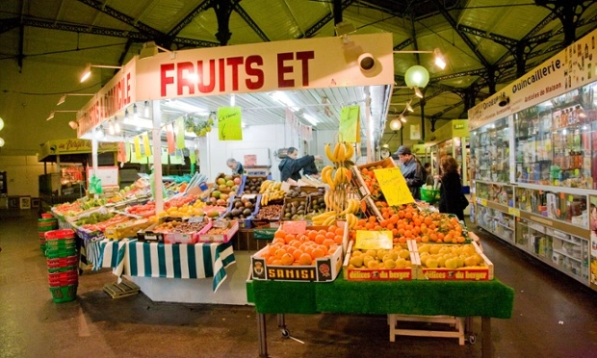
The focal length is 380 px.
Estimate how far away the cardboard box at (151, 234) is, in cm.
468.4
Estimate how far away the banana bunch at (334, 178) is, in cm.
439.3
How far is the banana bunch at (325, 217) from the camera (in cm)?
414.1
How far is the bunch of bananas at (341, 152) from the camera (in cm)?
439.8
